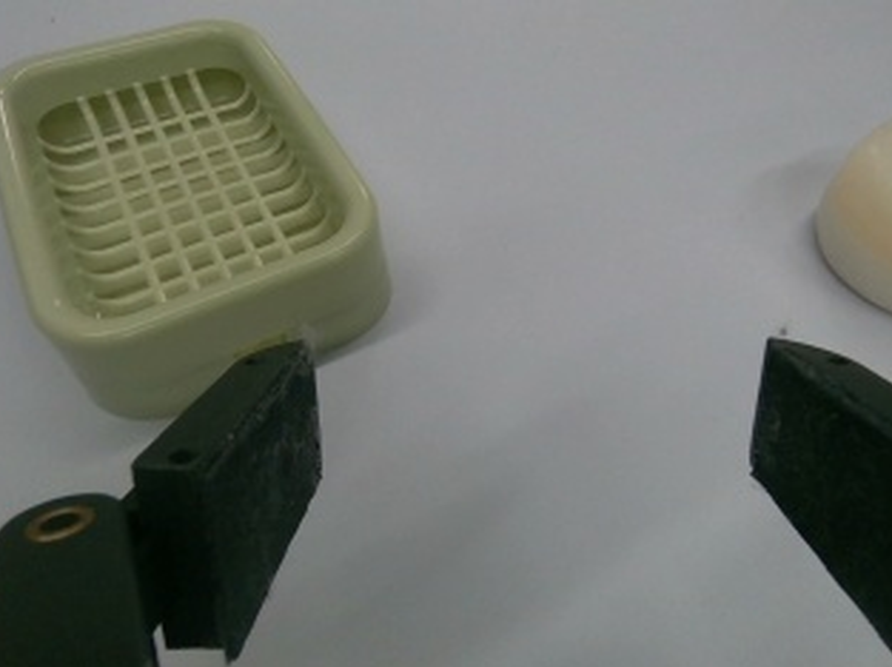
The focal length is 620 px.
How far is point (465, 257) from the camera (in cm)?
19.7
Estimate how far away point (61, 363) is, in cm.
16.8
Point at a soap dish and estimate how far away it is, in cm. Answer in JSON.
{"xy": [175, 200], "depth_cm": 18.8}
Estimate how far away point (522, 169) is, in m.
0.22
